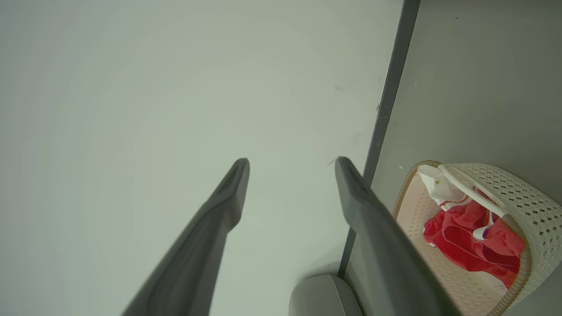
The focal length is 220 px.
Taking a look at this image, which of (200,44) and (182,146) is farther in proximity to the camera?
(182,146)

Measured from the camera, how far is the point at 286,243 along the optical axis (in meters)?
0.936

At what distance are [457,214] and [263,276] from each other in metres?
0.957

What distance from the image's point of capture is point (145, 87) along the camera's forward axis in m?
0.482

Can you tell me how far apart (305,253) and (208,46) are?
36.54 inches

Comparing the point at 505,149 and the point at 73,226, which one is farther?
the point at 73,226

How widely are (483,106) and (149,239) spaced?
982 millimetres

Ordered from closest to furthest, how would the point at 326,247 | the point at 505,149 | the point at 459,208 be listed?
the point at 459,208, the point at 505,149, the point at 326,247

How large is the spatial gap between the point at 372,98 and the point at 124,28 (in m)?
0.619

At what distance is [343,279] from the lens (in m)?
1.196

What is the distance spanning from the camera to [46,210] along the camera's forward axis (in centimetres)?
56.5

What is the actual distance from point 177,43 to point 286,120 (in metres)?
0.315

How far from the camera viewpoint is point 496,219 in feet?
0.840

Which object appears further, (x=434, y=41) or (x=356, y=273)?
(x=356, y=273)

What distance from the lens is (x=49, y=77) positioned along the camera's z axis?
0.421m

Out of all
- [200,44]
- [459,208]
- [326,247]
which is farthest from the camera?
[326,247]

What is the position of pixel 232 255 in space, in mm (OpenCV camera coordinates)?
(-201, 417, 899)

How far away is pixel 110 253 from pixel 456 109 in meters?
1.086

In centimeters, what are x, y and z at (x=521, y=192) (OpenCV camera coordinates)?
(33.1, 5.0, 27.9)

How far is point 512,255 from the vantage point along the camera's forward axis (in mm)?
264

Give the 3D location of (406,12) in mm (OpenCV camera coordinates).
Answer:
(306, -351, 510)

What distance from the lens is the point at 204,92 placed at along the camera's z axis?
1.693 ft

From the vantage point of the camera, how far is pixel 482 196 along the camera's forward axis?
26.2cm
